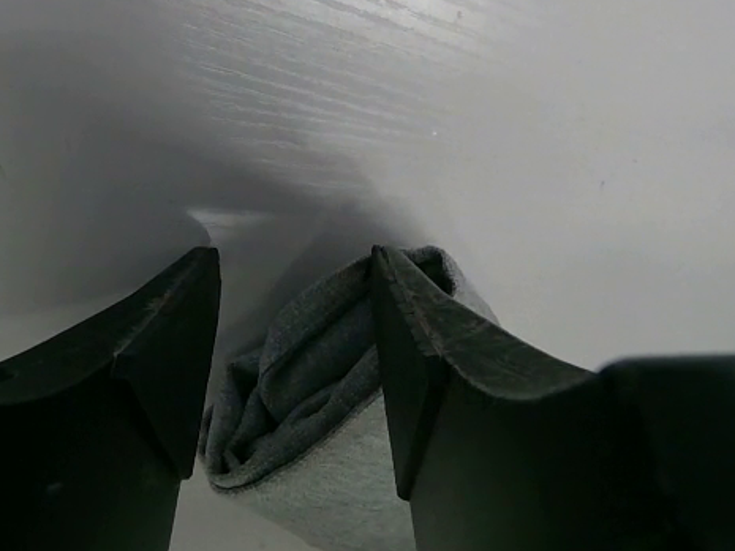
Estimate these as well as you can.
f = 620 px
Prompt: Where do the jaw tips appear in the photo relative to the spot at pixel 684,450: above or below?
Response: above

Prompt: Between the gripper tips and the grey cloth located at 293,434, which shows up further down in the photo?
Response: the grey cloth located at 293,434

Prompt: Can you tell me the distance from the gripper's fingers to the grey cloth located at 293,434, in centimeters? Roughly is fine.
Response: approx. 4 centimeters

